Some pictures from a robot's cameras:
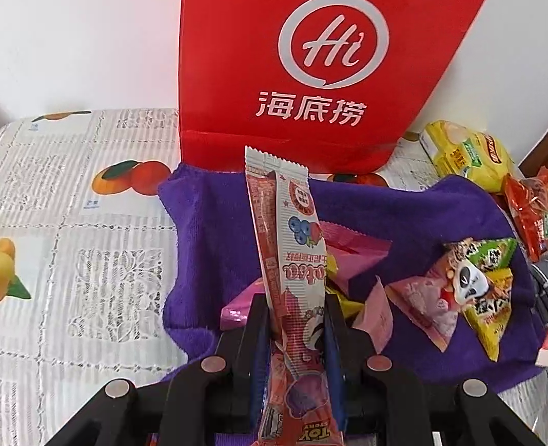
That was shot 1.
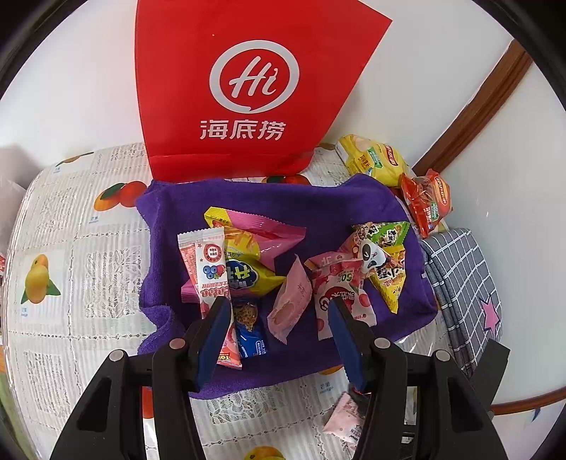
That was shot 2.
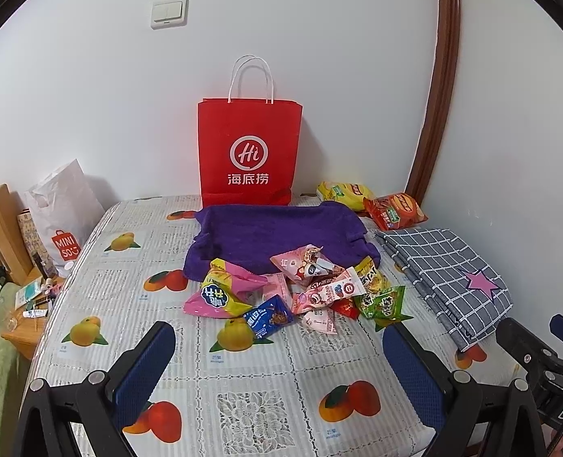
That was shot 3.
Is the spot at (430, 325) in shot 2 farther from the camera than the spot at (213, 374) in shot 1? yes
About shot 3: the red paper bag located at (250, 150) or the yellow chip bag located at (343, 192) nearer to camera red paper bag
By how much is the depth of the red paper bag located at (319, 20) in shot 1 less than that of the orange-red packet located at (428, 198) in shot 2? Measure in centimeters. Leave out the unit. 15.3
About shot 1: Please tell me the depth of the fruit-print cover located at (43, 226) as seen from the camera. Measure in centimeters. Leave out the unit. 23.5
